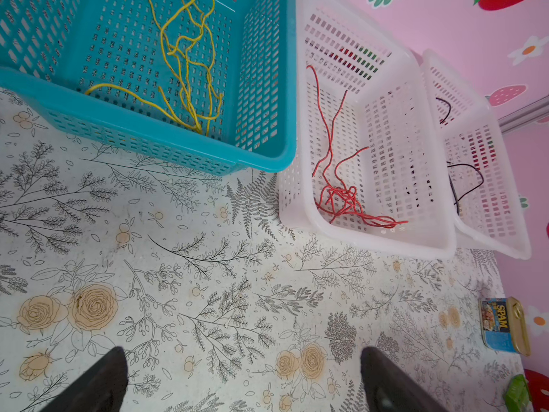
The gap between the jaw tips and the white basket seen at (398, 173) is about 16.6 in.
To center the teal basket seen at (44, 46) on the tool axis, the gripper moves 7.3 in left and 4.9 in up.
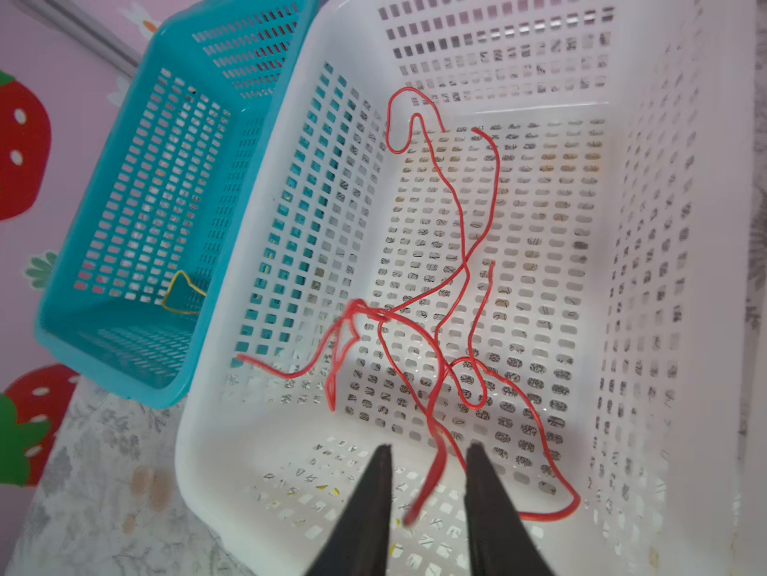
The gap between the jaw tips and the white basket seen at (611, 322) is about 6.0 in.
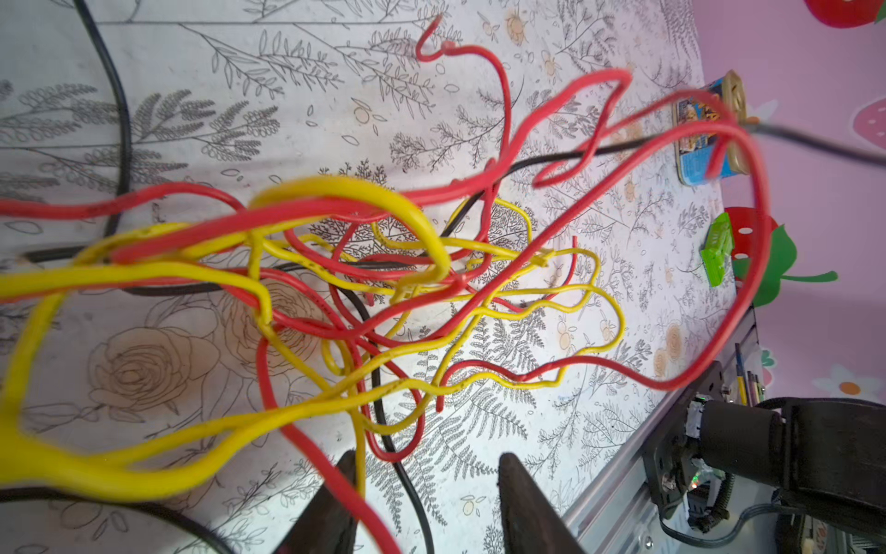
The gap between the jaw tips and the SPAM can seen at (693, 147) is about 17.2 in.
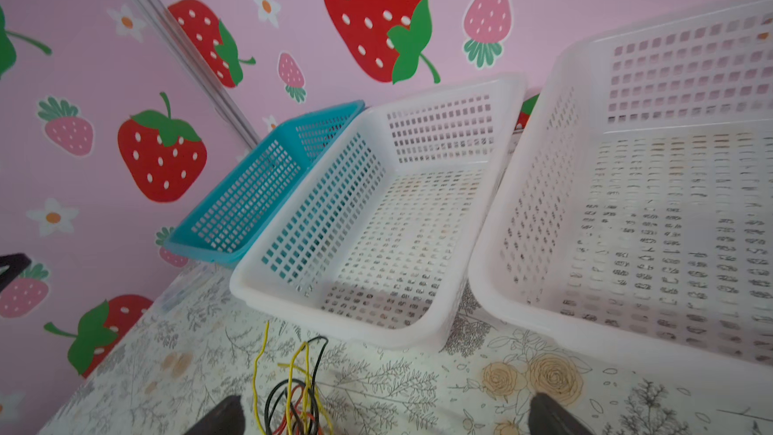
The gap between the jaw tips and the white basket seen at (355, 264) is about 12.7 in.
